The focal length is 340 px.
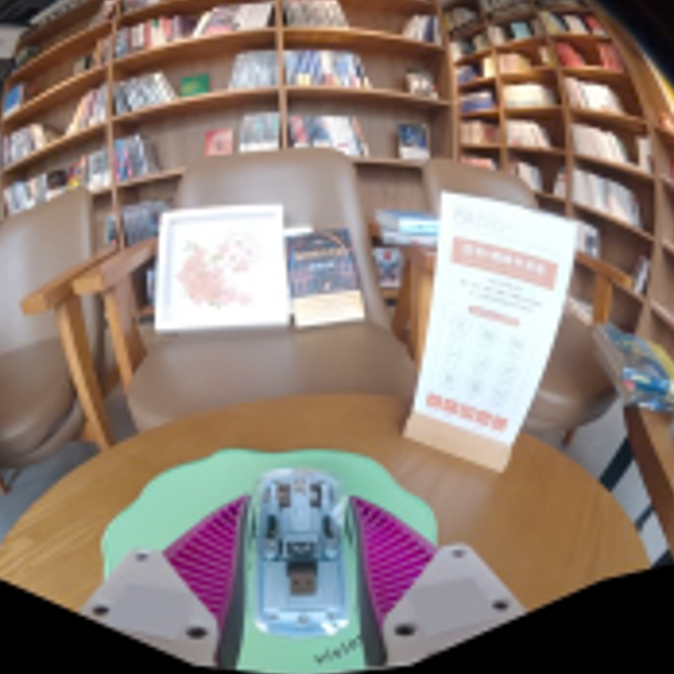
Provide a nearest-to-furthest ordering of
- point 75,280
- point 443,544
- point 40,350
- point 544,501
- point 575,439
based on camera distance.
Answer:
point 443,544 → point 544,501 → point 75,280 → point 40,350 → point 575,439

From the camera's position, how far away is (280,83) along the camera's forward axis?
48.69 inches

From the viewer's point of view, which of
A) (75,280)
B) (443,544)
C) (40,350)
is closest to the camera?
(443,544)

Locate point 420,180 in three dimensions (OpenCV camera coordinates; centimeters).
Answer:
(52.6, -96.7, 188.3)

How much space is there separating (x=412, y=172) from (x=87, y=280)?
188.8cm

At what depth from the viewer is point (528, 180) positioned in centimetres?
220.2

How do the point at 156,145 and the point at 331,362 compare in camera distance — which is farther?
the point at 156,145

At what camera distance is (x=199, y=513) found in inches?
8.63

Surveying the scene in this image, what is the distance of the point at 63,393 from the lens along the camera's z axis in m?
0.517

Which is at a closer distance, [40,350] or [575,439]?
[40,350]

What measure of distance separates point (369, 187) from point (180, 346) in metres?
1.605

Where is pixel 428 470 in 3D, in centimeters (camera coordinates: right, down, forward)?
(8.2, 11.4, 27.3)

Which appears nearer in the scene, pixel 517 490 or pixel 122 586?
pixel 122 586

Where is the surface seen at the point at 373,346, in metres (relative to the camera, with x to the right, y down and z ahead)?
(0.071, 0.017, 0.652)

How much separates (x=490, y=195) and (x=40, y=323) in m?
1.357

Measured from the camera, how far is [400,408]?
34.6 cm

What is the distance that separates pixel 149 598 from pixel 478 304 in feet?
0.853

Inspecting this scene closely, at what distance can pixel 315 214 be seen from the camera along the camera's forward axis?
0.805 m

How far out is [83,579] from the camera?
14.4 cm

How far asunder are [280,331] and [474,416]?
0.497 meters

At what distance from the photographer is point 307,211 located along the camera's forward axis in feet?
2.633

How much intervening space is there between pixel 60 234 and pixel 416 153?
1.715 meters

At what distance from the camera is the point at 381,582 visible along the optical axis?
83 millimetres
